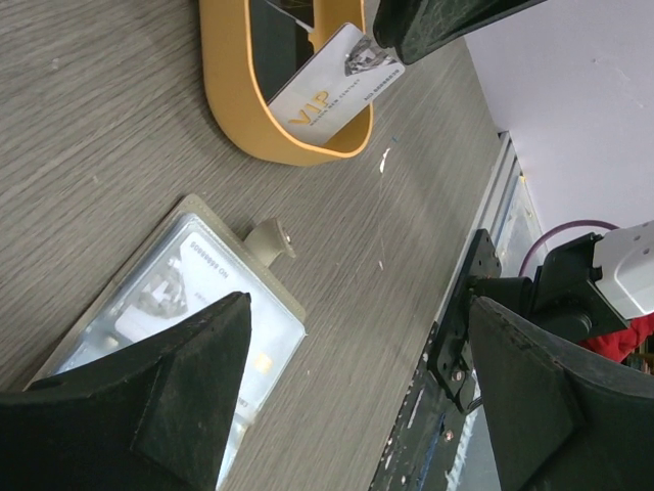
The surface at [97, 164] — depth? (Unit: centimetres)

20 cm

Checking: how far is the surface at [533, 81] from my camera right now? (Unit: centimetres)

56 cm

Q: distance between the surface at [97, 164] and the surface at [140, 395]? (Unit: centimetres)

15 cm

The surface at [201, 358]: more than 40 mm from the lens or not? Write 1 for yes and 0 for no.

1

